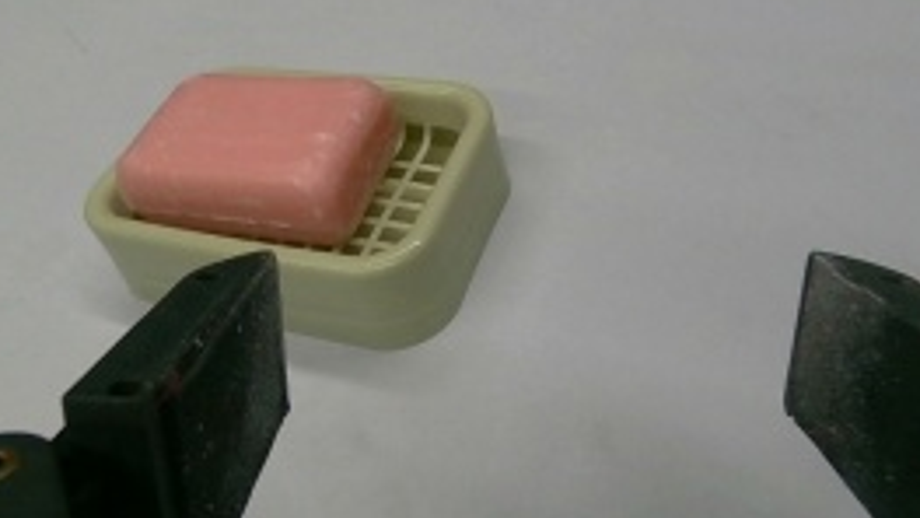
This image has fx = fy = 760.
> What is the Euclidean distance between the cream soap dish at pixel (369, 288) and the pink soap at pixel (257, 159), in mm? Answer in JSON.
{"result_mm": 53}
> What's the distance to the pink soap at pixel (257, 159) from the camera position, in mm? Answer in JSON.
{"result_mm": 221}
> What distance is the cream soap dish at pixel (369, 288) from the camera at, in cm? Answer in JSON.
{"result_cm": 20.6}
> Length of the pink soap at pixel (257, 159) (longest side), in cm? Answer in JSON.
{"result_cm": 8.1}
